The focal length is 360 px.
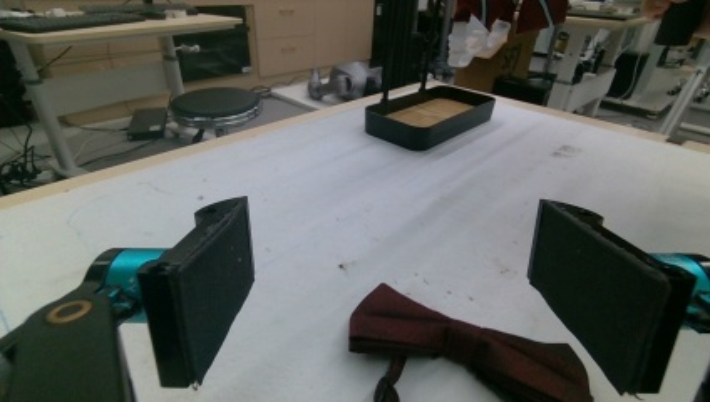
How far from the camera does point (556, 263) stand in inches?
3.56

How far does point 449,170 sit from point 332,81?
7.368ft

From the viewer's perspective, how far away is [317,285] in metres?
0.241

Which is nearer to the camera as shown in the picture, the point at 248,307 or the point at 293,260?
the point at 248,307

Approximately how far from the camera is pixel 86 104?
1561 mm

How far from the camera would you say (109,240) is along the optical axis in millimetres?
272

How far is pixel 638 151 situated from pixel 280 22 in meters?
2.714

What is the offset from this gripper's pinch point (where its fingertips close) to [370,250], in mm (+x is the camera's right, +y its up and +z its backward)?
(2, -30, -161)

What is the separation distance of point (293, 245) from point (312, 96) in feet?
8.037

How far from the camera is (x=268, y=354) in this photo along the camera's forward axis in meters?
0.196

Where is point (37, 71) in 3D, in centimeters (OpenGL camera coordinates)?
(-117.8, 48.0, -133.8)

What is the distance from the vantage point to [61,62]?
1.767 meters

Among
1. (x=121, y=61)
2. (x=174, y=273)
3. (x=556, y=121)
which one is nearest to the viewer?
(x=174, y=273)

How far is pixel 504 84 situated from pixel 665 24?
6.222 ft

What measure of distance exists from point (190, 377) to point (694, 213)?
44.2 cm

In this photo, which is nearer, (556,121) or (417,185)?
(417,185)

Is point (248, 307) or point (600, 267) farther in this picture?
point (248, 307)

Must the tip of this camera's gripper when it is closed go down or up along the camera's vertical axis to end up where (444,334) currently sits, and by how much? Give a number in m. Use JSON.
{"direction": "down", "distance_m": 0.063}

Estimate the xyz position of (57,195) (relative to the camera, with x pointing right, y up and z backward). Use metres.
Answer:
(-0.266, 0.005, -0.322)

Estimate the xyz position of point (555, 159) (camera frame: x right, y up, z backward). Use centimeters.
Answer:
(23.7, 4.8, -42.9)

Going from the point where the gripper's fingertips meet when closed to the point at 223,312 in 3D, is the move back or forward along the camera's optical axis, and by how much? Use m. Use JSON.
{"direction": "back", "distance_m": 0.030}

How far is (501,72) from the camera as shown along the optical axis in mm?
2138

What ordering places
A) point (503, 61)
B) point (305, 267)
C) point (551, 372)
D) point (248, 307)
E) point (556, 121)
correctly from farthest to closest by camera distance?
point (503, 61)
point (556, 121)
point (305, 267)
point (248, 307)
point (551, 372)

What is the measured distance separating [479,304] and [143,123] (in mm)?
2269

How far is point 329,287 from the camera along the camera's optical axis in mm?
240

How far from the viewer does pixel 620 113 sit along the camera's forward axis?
2.740 meters

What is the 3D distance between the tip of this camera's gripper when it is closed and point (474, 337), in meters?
0.110
